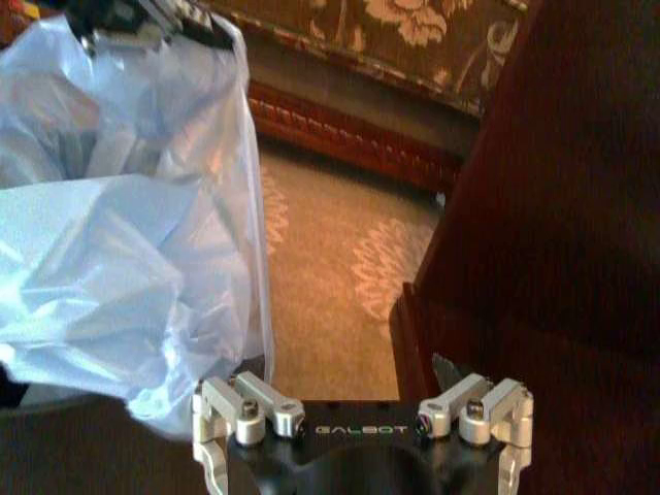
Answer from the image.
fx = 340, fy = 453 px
Measured from the camera, the surface at (413,177) is 900 mm away.
The depth of the surface at (517,361) is 594 mm.
The surface at (278,185) lies at a distance from the surface at (413,177) of about 355 mm.
